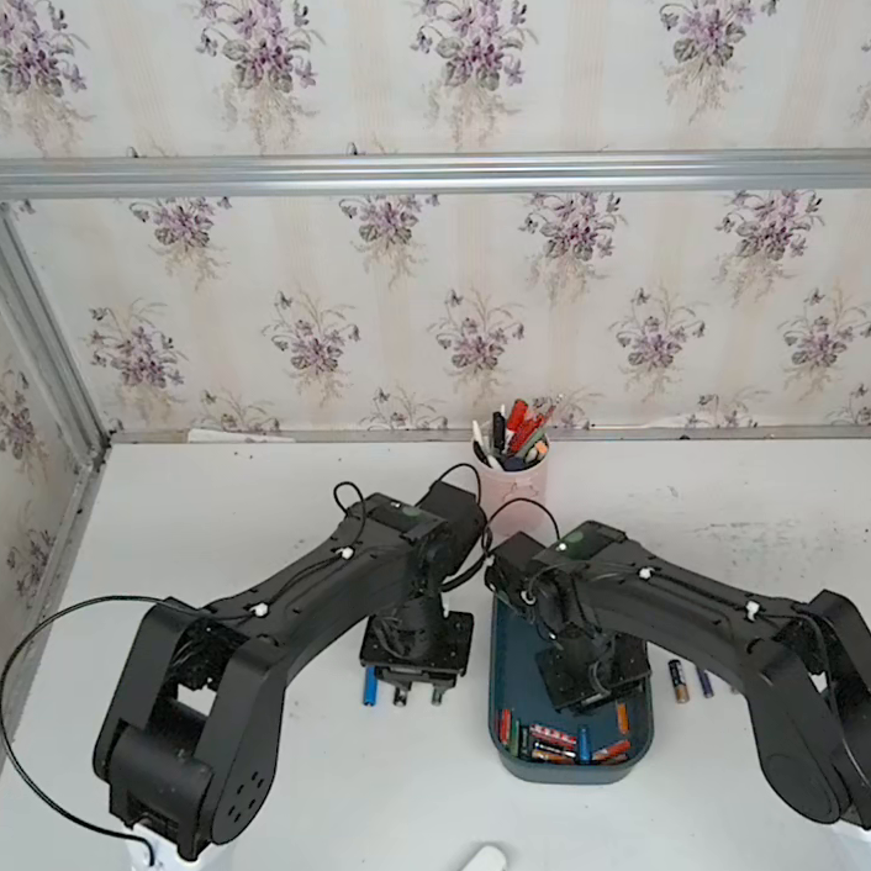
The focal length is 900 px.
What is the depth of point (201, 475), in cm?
124.1
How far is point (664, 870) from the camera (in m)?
0.865
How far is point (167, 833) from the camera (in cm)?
55.1
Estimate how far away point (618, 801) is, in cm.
90.8
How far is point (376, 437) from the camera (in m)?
1.261
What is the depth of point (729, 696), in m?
0.983
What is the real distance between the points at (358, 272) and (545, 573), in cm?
53.0
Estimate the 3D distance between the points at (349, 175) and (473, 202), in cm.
14.3
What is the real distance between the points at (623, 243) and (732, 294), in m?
0.164
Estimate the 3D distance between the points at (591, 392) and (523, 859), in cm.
62.9
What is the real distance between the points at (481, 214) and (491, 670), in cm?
51.5
